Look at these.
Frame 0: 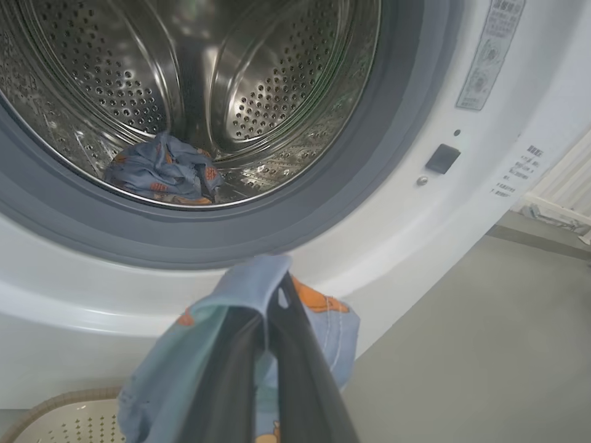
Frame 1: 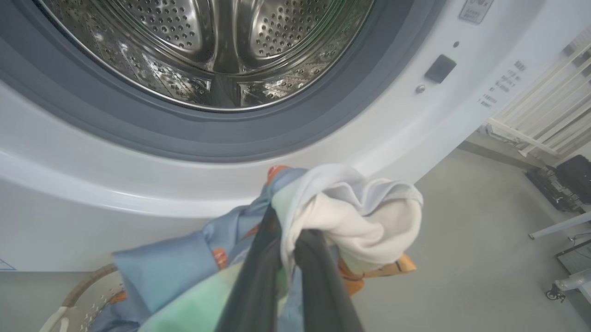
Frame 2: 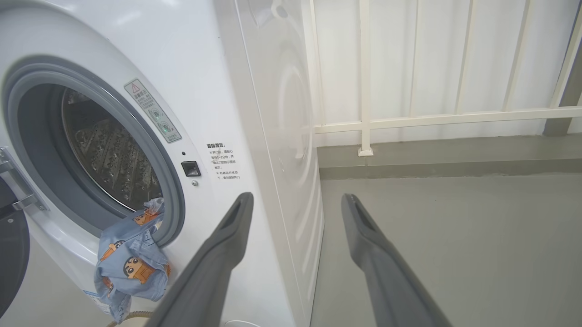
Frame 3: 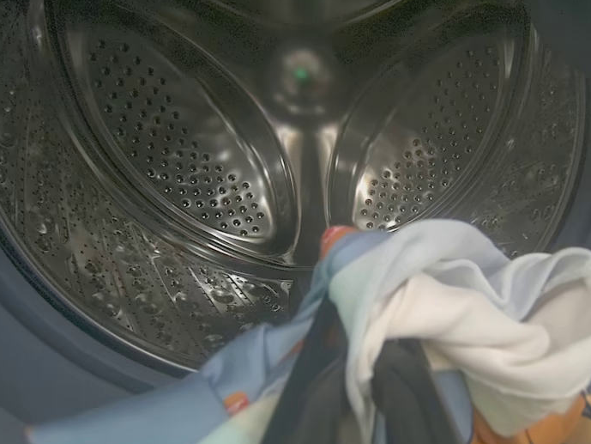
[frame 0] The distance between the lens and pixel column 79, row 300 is 244 mm.
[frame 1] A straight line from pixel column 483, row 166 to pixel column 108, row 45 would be 2007 mm long.
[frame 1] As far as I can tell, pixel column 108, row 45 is 363 mm from the camera.
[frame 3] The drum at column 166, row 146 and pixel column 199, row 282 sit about 163 mm from each other.
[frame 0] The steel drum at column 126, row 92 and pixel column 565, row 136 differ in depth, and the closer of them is pixel column 565, row 136.
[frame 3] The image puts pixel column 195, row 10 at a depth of 444 mm.
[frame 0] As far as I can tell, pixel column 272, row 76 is 540 mm from the camera.
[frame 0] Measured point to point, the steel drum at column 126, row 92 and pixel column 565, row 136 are 574 mm apart.
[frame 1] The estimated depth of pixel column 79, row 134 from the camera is 187 mm.
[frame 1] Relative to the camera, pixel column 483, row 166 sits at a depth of 1529 mm.
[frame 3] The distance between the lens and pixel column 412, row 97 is 481 mm.
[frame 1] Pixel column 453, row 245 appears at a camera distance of 970 mm.
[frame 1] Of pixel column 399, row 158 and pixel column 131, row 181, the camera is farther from pixel column 399, row 158.
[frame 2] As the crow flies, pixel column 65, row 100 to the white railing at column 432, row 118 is 1184 mm.
